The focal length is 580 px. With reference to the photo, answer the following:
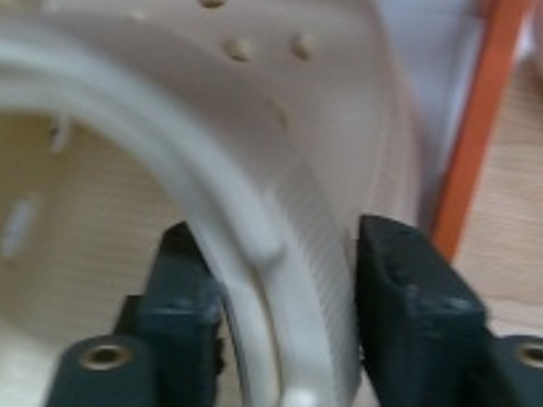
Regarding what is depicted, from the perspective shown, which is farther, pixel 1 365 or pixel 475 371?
pixel 1 365

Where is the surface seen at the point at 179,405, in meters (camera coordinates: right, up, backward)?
(-0.012, -0.027, -0.075)

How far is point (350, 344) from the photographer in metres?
0.090

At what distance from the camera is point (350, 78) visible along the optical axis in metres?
0.141

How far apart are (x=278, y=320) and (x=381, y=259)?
0.019 meters

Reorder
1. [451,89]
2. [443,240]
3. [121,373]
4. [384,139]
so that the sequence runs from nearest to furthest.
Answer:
1. [121,373]
2. [384,139]
3. [443,240]
4. [451,89]

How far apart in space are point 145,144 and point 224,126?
0.012 m

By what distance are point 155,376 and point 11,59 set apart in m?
0.048

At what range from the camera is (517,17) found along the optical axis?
13.9 cm

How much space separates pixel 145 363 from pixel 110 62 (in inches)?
1.63

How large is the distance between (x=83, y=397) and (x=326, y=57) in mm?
107

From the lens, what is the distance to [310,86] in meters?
0.137

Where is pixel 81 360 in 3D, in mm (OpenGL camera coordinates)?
(-23, -19, -68)

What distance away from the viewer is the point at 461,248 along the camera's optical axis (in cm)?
18.5

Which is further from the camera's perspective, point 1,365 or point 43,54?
point 1,365

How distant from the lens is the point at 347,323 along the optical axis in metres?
0.090

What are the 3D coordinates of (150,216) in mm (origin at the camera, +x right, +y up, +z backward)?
(-39, -4, -186)

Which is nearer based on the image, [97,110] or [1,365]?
[97,110]

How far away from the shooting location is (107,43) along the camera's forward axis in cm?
8.3

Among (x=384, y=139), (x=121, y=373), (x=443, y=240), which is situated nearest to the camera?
(x=121, y=373)

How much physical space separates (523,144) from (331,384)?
152mm

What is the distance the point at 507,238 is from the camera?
185 millimetres

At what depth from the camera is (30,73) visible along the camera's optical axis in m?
0.081
